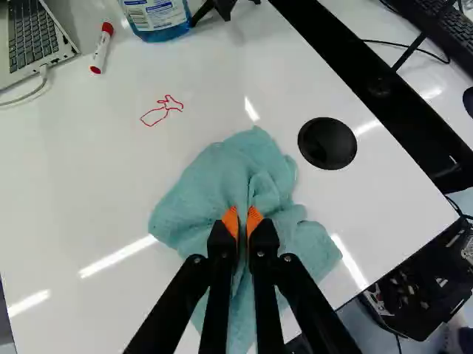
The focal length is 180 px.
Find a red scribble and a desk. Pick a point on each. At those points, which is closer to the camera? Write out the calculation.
Red scribble: at (163, 108), depth ~ 29.3 cm
Desk: at (82, 169), depth ~ 26.1 cm
Depths: 26.1 < 29.3
Closer to the camera: desk
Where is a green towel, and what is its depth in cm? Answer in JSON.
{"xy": [222, 172], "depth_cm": 21.8}
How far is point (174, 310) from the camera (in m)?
0.093
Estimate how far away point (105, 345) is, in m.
0.197
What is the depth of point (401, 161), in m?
0.263
